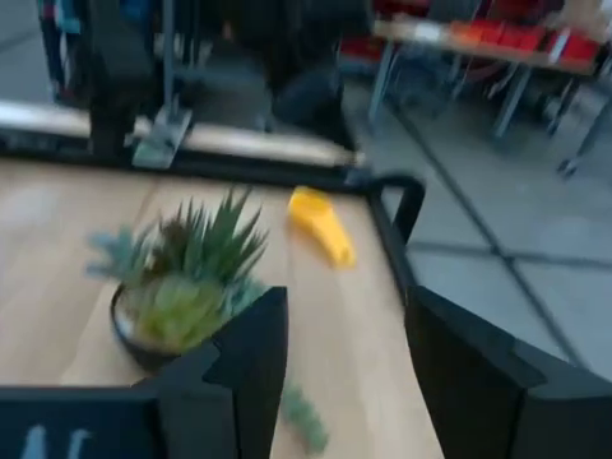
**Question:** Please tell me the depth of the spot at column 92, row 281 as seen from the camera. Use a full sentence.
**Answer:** Seen from the camera, the spot at column 92, row 281 lies at a depth of 39.3 centimetres.

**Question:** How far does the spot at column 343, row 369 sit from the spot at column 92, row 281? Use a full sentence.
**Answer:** The distance from the spot at column 92, row 281 to the spot at column 343, row 369 is 25.0 centimetres.

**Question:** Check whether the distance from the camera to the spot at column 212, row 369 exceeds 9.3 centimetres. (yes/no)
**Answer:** no

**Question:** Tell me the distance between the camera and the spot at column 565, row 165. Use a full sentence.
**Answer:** The picture puts the spot at column 565, row 165 at a depth of 323.2 centimetres.

